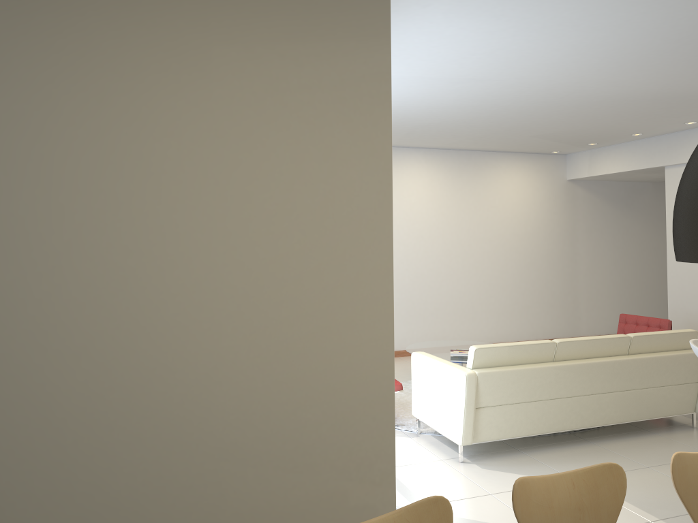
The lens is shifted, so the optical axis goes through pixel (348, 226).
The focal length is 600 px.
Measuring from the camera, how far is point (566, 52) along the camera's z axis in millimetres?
4636

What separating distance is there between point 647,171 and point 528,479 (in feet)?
26.5

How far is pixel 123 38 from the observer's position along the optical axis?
2.42m

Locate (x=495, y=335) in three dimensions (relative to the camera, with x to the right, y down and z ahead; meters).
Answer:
(2.35, 1.76, 9.68)

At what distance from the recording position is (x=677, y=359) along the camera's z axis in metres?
5.35

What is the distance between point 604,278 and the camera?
10445 mm

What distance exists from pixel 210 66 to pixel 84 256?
924mm

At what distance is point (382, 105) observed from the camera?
2.79 m

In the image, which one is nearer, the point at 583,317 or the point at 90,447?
the point at 90,447

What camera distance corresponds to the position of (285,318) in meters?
2.61

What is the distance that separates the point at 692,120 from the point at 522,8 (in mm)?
4804

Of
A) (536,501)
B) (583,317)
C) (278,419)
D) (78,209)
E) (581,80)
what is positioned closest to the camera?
(536,501)

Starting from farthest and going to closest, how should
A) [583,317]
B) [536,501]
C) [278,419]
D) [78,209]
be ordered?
[583,317]
[278,419]
[78,209]
[536,501]

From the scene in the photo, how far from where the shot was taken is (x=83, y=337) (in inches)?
92.2

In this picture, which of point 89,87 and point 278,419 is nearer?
point 89,87

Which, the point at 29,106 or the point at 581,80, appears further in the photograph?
the point at 581,80

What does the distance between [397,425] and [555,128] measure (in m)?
4.40

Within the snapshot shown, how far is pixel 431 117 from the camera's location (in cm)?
704

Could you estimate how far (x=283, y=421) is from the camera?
2596 millimetres

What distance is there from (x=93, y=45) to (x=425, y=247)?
24.1 ft

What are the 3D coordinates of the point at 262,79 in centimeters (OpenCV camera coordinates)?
(-37, -63, 260)

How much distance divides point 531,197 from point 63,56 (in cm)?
868

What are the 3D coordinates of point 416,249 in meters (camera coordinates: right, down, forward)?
(1.04, 0.36, 9.26)
